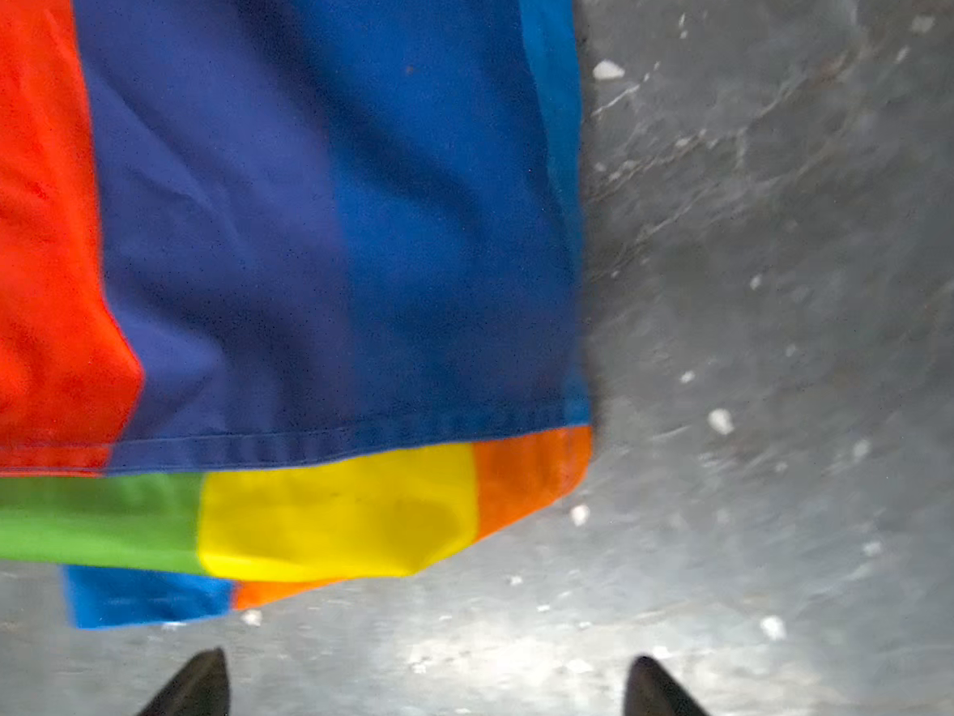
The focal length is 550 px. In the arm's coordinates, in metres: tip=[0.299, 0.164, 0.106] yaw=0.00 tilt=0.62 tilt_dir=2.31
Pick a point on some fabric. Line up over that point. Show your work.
Fabric: pixel (131, 249)
Spot straight below the gripper: (554, 520)
Offset right in the image ≈ -0.118 m
Offset up in the image ≈ 0.084 m
Image right, in the arm's axes = (cos(yaw), sin(yaw)) = (cos(0.00), sin(0.00)) = (1.000, 0.000)
Image up, in the arm's axes = (-sin(yaw), cos(yaw)) = (0.000, 1.000)
Move = offset right · image right + offset up · image up = -0.118 · (1.000, 0.000) + 0.084 · (0.000, 1.000) = (-0.118, 0.084) m
Goal = tip + move = (0.299, 0.164) + (-0.118, 0.084) = (0.181, 0.248) m
Distance to move = √((-0.118)² + 0.084²) = 0.145 m
Lined up already (within 0.02 m)? 0.145 ≥ 0.02, so no
